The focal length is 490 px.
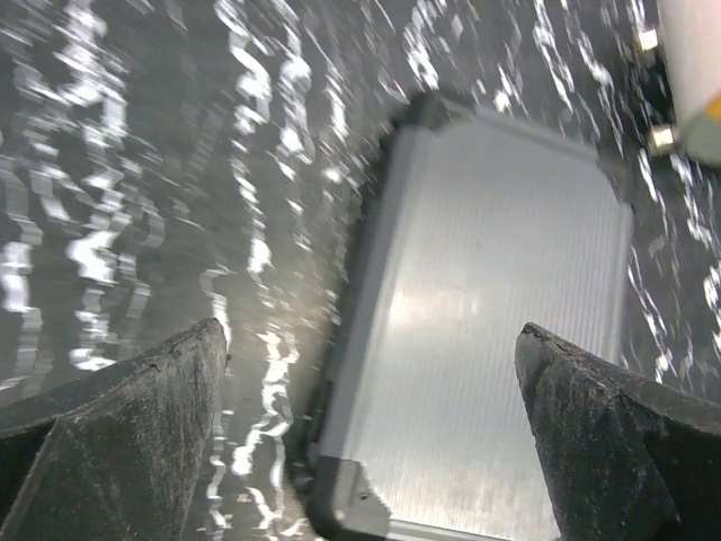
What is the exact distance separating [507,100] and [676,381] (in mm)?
335

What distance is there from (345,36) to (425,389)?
0.350 meters

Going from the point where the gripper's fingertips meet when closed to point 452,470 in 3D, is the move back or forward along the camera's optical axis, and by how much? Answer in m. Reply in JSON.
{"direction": "forward", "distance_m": 0.159}

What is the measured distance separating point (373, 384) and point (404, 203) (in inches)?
5.00

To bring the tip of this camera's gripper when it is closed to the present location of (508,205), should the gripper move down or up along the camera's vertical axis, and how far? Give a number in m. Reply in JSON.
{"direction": "up", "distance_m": 0.068}

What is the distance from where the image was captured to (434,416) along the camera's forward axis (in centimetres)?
31.4

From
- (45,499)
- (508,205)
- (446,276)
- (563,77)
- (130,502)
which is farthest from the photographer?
(563,77)

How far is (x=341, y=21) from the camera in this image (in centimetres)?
48.0

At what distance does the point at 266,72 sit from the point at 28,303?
27.3 cm

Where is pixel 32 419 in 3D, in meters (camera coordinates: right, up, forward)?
(-0.049, -0.023, 0.074)

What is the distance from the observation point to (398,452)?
0.995 feet

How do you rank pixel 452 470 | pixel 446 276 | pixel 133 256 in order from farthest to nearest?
1. pixel 133 256
2. pixel 446 276
3. pixel 452 470

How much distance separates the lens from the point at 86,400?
85mm

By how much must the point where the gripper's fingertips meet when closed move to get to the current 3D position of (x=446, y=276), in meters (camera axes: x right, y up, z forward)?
(0.057, 0.015, 0.189)

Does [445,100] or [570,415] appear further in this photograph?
[445,100]

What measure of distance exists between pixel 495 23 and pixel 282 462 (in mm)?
490

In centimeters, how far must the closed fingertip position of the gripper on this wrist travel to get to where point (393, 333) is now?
17.4

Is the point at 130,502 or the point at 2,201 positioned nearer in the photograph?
the point at 130,502

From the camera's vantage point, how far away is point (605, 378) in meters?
0.095

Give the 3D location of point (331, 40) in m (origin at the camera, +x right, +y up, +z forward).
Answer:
(-0.027, 0.223, 0.472)

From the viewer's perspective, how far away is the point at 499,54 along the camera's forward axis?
0.516 meters

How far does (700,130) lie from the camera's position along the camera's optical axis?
462 mm

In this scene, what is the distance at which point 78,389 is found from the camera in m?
0.092

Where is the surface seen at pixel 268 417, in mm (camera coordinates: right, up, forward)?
(-72, -115, 383)

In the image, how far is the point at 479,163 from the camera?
0.364 m

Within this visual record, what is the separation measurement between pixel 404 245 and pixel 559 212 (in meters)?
0.130

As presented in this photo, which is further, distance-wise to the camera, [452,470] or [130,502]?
[452,470]
